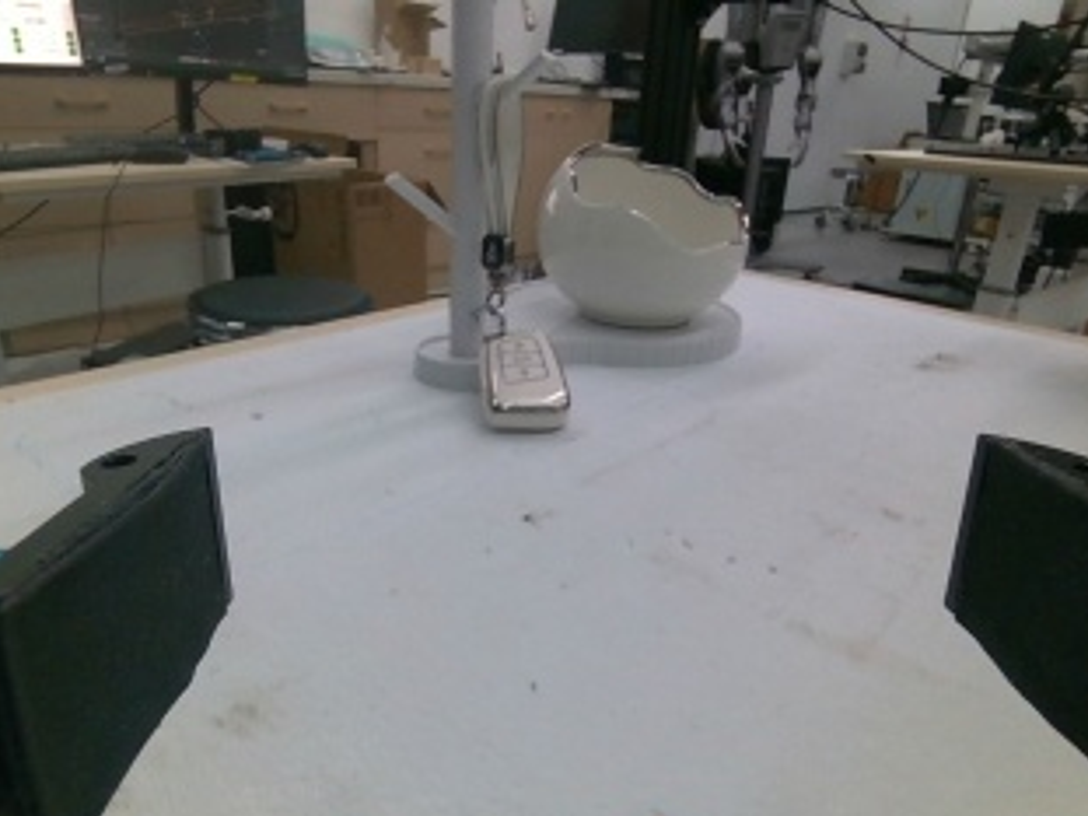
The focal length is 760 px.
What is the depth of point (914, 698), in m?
0.200
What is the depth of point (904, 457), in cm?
36.3
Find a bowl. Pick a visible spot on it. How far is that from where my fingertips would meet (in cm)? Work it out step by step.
Where the fingertips would meet: pixel (579, 463), depth ~ 11.2 cm
Bowl: pixel (641, 239), depth ~ 43.5 cm
Ahead = object depth - fingertip depth = 43.5 - 11.2 = 32.3 cm
Right of the fingertips ~ 6.7 cm
Down from the fingertips ~ -10.9 cm
Distance = sqrt(ahead**2 + right**2 + down**2) = sqrt(32.3**2 + 6.7**2 + (-10.9)**2) = 34.7 cm
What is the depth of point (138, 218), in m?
1.751
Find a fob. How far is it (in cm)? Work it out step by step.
Position in the image: (523, 386)
Opposite edges: (484, 381), (564, 381)
Span in pixels = 564 - 484 = 80 px
Physical span ~ 4.0 cm
Depth = focal length * physical span / span in pixels = 760 * 4.0 / 80 = 38.0 cm
